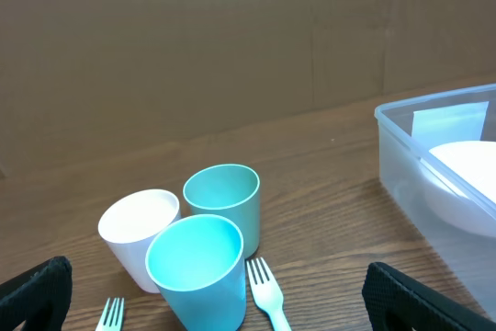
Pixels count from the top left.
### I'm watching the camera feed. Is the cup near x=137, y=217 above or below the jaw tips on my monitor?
Above

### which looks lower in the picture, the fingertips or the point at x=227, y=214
The fingertips

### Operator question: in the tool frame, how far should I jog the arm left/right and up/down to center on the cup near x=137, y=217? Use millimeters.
Left by 84 mm, then down by 107 mm

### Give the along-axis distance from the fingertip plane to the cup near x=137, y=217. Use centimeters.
Around 17.8 cm

